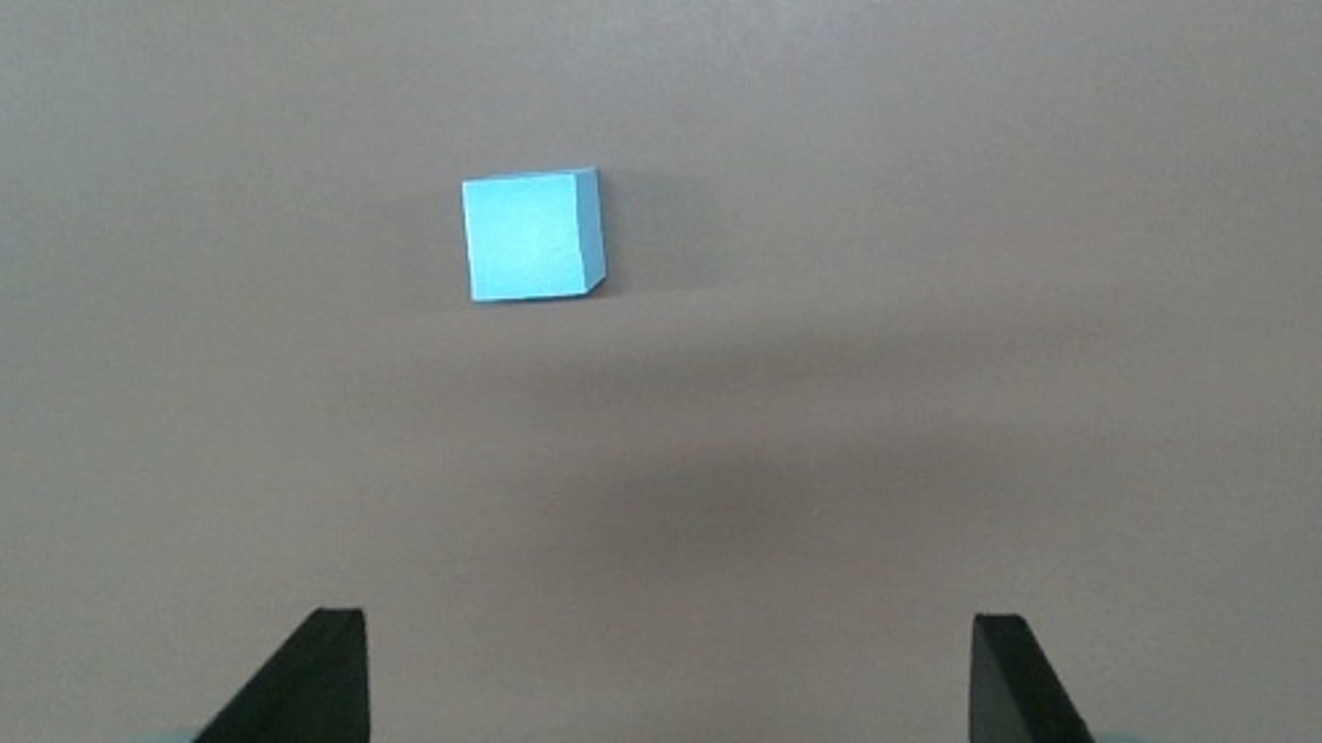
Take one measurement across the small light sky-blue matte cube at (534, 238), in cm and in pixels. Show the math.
Physical size ≈ 6.0 cm
Edges: (529, 175), (540, 296)
Size in the image = √((540 − 529)² + (296 − 175)²) = 121 px
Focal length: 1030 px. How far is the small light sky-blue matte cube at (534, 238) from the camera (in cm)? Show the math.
Distance from the camera = focal length × physical size / size in the image = 1030 × 6.0 / 121 = 51.1 cm
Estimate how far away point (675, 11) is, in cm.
54.9
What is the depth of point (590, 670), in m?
0.61
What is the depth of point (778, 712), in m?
0.61
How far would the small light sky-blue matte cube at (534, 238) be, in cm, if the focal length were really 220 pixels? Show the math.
Distance from the camera = focal length × physical size / size in the image = 220 × 6.0 / 121 = 10.9 cm
